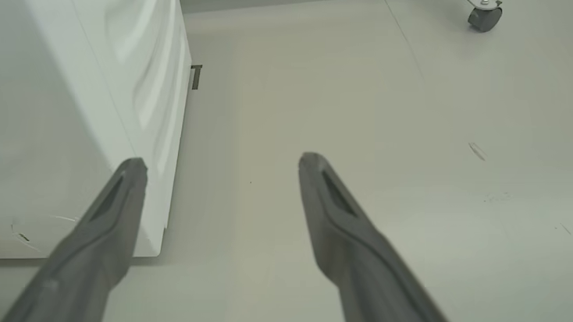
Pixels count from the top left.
The spot near 22,33 or the caster wheel near 485,17: which one is farther away from the camera? Tell me briefly.
Answer: The caster wheel is the farther one.
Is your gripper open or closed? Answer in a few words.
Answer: Open, with nothing between the fingers
Order the spot at pixel 114,23 and the spot at pixel 224,131 by distance to the camera: which is closest? Tell me briefly.
Answer: The spot at pixel 114,23 is in front.
Of the spot at pixel 248,115 and the spot at pixel 429,26, is the latter farther from the camera? Reply YES or NO.
Answer: YES.
How much distance separates the camera from the spot at pixel 243,37? I need it in mm. Tell me briefly.
Answer: Approximately 811 mm.
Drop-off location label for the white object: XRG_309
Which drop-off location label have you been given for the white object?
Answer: The drop-off location label for the white object is XRG_309.
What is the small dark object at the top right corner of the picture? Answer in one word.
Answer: Wheel
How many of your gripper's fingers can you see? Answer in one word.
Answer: Two
